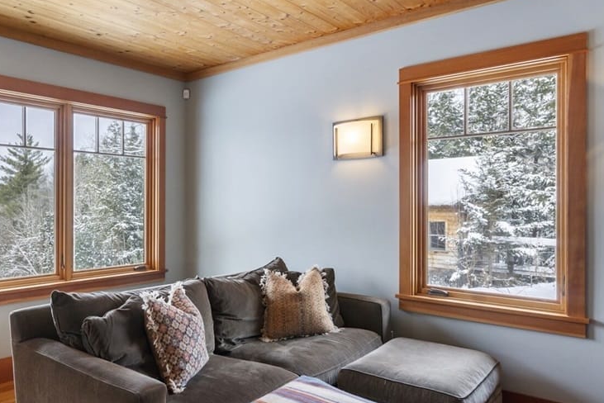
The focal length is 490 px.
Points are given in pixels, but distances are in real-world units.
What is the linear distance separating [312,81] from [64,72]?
195cm

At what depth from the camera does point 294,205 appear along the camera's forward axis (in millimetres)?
4015

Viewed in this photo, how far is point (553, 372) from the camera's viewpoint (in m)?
2.95

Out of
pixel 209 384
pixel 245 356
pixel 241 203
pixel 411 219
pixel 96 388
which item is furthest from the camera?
pixel 241 203

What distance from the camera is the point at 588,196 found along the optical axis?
289 centimetres

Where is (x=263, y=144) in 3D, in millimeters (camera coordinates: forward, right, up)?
(4213, -344, 487)

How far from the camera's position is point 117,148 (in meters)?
4.18

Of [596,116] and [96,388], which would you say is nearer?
[96,388]

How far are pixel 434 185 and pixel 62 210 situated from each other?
280cm

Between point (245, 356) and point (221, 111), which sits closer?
point (245, 356)

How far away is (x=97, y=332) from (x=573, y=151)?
2662 mm

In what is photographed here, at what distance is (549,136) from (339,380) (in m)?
1.86

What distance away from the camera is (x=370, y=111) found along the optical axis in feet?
12.0

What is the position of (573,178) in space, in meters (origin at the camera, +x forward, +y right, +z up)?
(2.91, 1.46, 0.11)

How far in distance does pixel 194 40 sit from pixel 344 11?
3.87ft

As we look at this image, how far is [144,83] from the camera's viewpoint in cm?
434

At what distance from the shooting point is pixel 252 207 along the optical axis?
168 inches

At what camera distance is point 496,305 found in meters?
3.14

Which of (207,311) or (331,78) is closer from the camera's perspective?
(207,311)

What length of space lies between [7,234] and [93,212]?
745mm

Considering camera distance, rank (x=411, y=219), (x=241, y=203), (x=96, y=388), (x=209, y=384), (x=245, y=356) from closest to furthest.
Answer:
(x=96, y=388), (x=209, y=384), (x=245, y=356), (x=411, y=219), (x=241, y=203)

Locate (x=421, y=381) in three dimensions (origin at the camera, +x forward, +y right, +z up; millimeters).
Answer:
(2464, 581, -894)

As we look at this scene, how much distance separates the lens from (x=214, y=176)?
4.55 meters
